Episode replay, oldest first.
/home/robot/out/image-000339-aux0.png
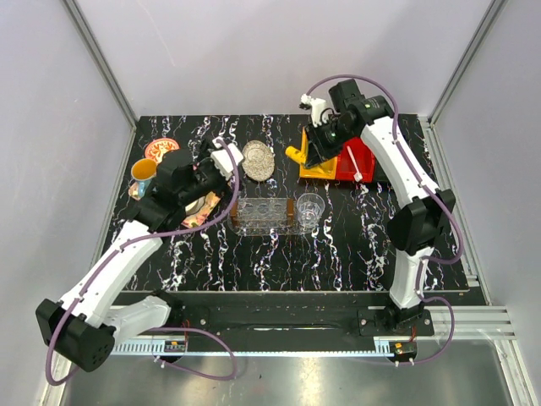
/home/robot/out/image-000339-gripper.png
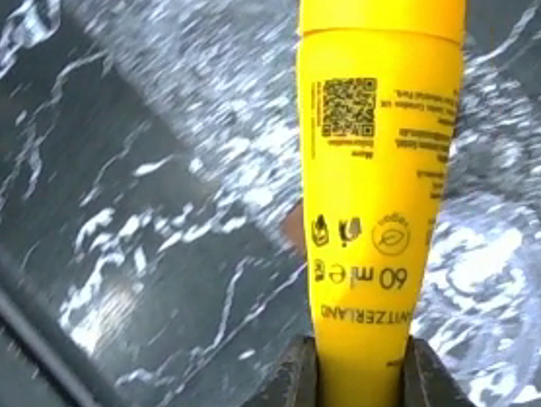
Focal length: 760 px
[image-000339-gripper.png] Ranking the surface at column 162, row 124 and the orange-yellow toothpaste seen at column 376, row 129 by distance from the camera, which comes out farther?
The surface at column 162, row 124.
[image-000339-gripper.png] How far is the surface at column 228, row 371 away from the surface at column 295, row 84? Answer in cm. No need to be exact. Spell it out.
Twenty centimetres.
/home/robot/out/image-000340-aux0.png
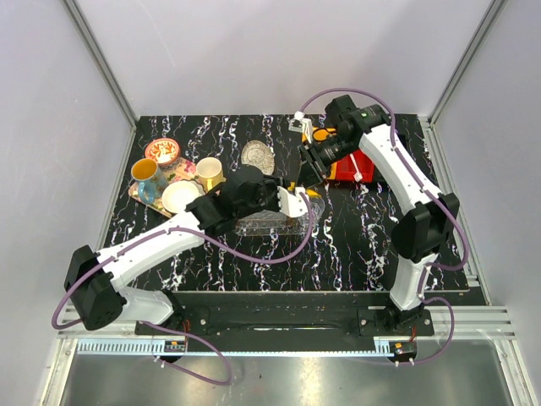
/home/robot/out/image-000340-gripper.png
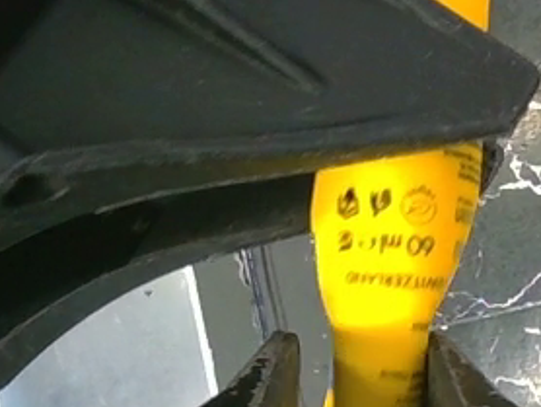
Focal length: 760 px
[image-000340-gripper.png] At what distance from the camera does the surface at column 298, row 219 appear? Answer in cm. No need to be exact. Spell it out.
Sixteen centimetres.
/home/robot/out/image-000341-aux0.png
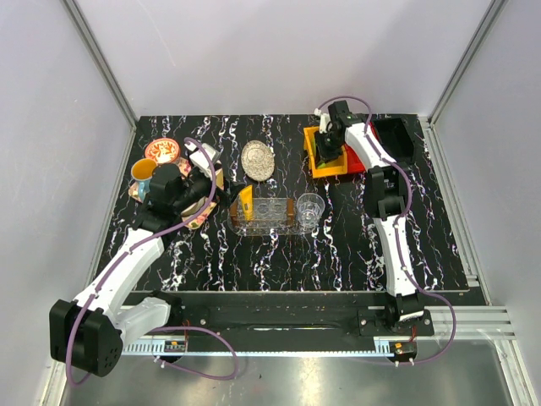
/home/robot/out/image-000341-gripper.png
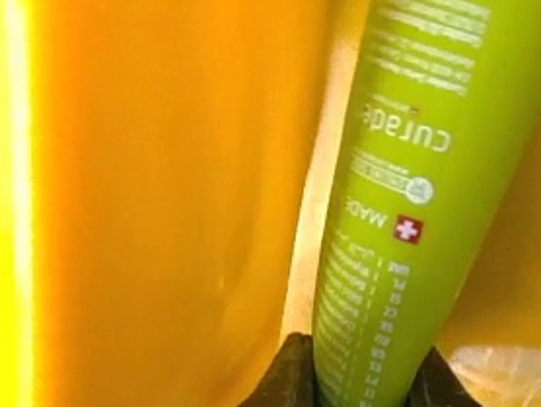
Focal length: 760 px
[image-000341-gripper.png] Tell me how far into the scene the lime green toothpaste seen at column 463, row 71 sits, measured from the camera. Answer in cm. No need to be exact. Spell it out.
Nine centimetres.
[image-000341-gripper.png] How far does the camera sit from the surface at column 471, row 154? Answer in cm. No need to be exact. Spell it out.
Ten centimetres.
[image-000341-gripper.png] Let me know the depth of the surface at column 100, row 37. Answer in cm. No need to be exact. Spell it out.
Eight centimetres.
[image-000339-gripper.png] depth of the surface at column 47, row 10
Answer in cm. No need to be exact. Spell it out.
Forty-five centimetres.
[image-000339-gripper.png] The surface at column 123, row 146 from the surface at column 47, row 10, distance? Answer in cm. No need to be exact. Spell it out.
Nine centimetres.
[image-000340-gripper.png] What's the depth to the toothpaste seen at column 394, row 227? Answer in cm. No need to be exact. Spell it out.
Thirteen centimetres.
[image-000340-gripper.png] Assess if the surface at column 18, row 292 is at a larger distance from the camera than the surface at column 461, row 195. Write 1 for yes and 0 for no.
1
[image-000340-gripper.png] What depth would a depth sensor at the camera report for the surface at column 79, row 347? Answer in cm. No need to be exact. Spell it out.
Sixty-eight centimetres.
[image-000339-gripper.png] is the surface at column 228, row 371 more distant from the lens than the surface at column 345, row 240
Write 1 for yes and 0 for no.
1
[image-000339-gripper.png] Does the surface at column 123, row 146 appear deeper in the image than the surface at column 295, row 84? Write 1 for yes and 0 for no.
1
